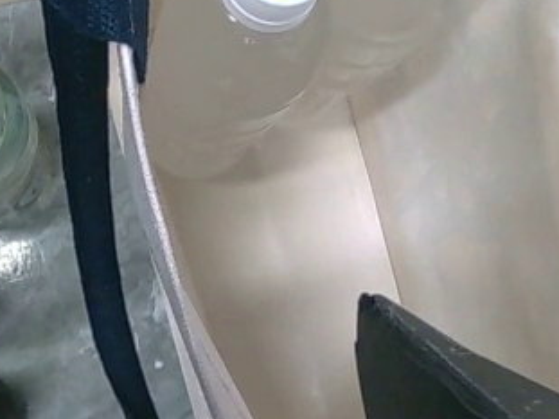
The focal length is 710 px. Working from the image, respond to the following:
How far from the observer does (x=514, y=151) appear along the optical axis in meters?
0.305

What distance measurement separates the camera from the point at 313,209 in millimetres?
416

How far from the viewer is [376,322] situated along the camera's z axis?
5.31 inches

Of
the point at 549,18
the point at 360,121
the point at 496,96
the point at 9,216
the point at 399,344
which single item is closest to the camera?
the point at 399,344

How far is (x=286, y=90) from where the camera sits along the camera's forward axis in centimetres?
25.9

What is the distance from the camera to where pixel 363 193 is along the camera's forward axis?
0.424 meters

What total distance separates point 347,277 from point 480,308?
0.281 ft

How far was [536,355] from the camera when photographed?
1.018ft

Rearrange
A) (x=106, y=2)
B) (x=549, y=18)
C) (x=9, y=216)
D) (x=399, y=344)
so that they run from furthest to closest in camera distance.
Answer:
(x=9, y=216)
(x=549, y=18)
(x=106, y=2)
(x=399, y=344)

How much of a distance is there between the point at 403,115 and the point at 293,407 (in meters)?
0.171

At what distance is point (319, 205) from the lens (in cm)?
41.7

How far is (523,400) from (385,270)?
0.330m

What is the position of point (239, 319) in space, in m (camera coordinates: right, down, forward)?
(-0.023, 0.062, 0.396)

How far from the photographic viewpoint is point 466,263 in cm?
35.9

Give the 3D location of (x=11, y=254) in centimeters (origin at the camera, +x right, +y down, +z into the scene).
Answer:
(-14.6, 2.5, 37.1)

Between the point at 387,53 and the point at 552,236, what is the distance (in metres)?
0.097

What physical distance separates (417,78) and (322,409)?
0.189 m

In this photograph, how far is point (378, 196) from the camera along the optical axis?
419mm

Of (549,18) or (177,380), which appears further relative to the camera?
(177,380)

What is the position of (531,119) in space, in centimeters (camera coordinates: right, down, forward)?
(9.8, -3.5, 28.9)

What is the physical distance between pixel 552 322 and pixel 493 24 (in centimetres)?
12.4

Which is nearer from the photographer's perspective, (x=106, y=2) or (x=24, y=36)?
(x=106, y=2)

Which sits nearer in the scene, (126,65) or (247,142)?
(126,65)
